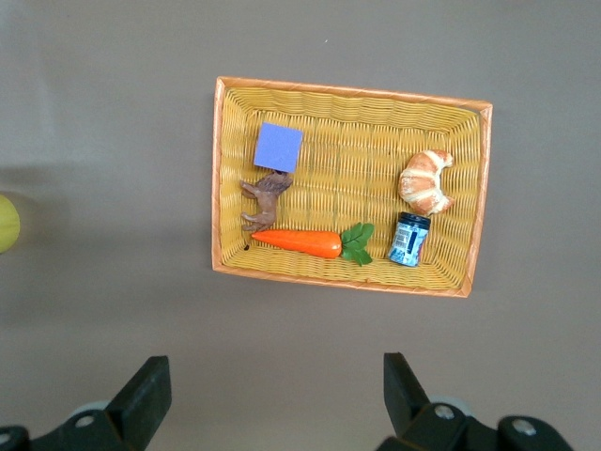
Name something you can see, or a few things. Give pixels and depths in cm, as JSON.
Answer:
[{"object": "yellow basket", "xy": [342, 90], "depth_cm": 50.0}]

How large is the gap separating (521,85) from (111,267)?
2.396 ft

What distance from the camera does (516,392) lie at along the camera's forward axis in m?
0.63

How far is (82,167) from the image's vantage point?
1.948 ft

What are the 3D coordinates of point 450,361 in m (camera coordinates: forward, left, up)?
(0.625, -0.256, -0.232)

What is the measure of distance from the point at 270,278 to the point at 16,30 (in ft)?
1.83

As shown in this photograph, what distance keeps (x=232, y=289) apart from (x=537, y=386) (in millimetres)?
556

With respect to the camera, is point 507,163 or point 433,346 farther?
point 433,346

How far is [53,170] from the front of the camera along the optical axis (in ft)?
1.95

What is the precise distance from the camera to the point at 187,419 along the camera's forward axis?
25.52 inches

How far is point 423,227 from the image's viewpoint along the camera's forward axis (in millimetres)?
549

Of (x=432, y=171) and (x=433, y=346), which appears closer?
(x=432, y=171)

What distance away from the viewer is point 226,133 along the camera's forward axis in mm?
530

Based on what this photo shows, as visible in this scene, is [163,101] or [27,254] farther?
[27,254]

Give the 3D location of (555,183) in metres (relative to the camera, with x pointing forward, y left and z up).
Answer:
(0.582, -0.409, 0.070)

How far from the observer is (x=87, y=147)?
1.932ft

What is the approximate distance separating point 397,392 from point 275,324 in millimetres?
512

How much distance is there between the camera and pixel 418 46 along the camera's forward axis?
0.56 meters
